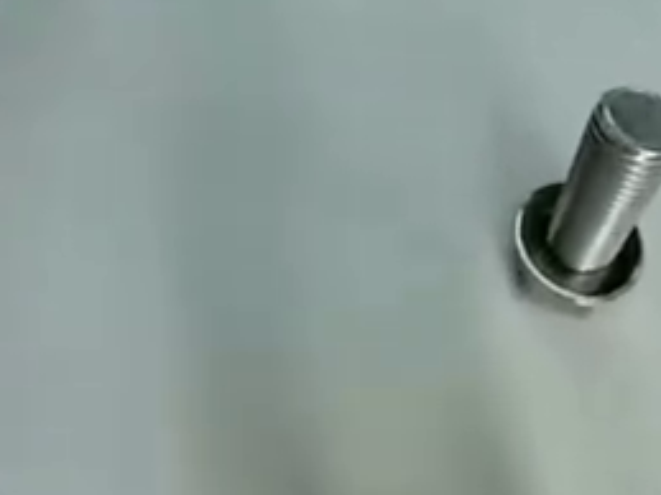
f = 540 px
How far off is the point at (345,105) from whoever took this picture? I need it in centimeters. 18.8 cm
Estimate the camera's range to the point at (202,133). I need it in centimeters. 19.3 cm
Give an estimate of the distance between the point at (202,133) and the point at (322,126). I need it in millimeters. 45 mm
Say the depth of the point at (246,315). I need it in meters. 0.155 m
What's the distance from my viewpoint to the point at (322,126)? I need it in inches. 7.3 in
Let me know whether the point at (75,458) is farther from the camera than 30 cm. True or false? False
